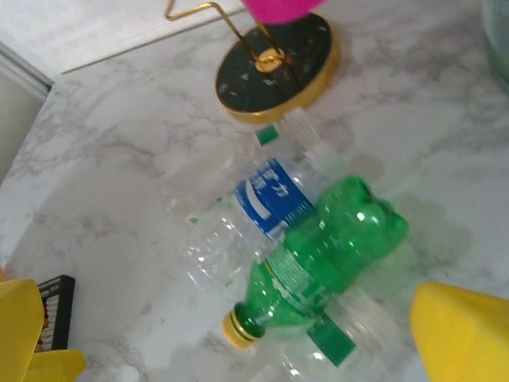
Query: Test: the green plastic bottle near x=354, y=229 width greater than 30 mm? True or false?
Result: True.
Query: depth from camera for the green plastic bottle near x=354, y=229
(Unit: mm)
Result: 249 mm.
